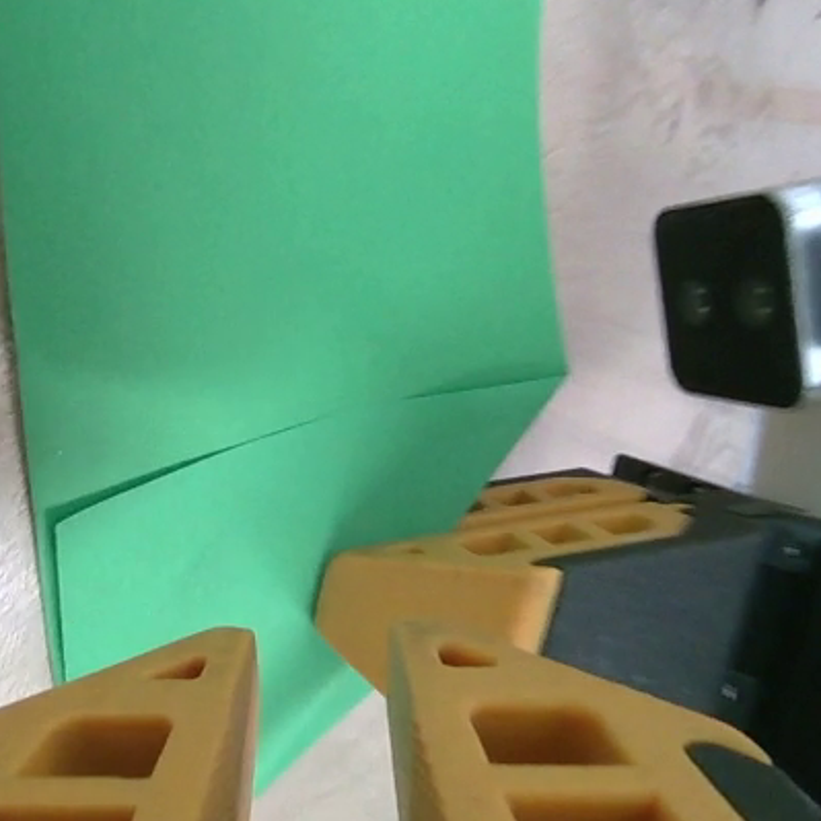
Question: Along the gripper's pointing direction, how far is the fingertip plane from the green sheet near x=264, y=79?
Answer: Approx. 50mm.

Question: Does the hand have to go higher or lower in its camera image to point at the green sheet near x=264, y=79?
Answer: Up.

Question: L/R offset to the green sheet near x=264, y=79 from the tips?
Answer: Left by 7mm.

